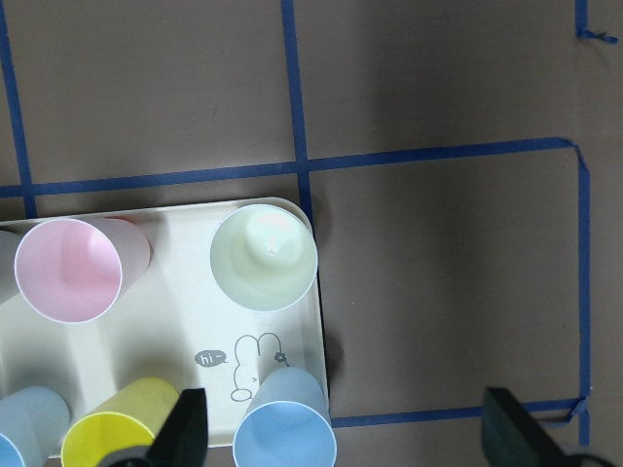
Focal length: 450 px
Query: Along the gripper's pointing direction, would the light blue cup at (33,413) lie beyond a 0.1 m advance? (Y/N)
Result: Y
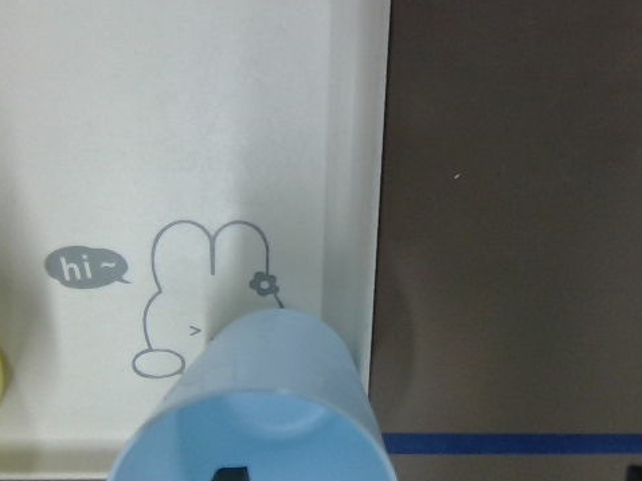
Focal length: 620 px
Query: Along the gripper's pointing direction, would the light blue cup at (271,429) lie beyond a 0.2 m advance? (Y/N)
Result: N
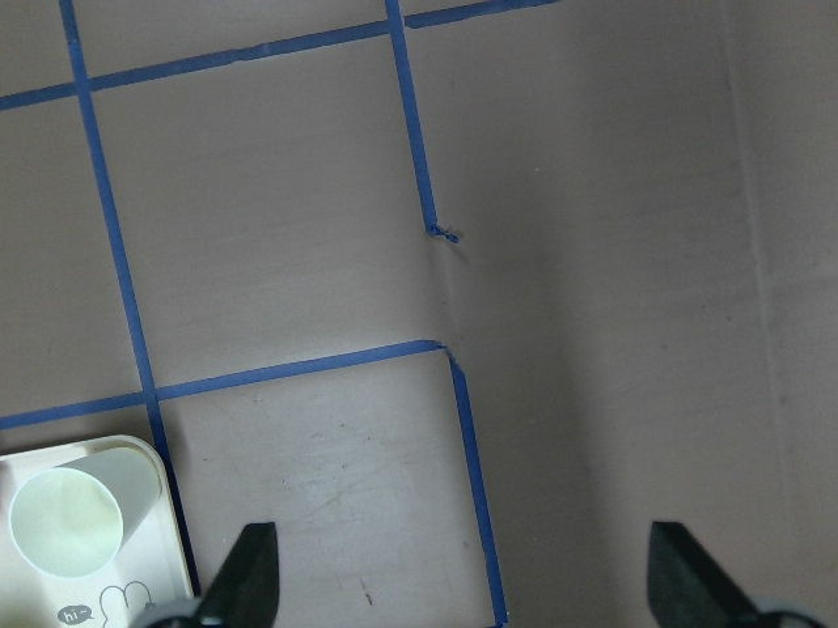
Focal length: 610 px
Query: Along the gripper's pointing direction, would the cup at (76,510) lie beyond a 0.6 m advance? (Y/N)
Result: N
